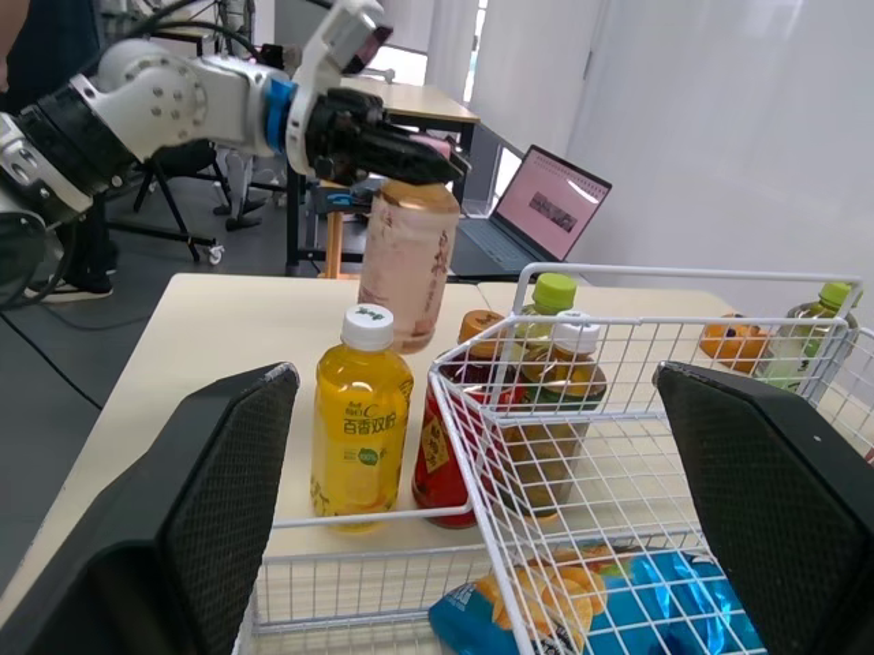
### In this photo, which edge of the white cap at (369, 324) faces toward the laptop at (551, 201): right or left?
right

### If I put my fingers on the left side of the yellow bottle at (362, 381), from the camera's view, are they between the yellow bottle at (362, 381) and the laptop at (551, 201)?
no

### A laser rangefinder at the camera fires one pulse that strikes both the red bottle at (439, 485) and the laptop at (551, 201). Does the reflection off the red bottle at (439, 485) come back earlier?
yes

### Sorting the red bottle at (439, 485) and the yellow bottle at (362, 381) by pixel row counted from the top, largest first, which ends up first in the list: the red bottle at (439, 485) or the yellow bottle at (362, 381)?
the red bottle

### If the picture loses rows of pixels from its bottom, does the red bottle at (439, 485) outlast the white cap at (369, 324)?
no

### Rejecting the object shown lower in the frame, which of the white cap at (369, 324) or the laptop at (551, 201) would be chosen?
the laptop

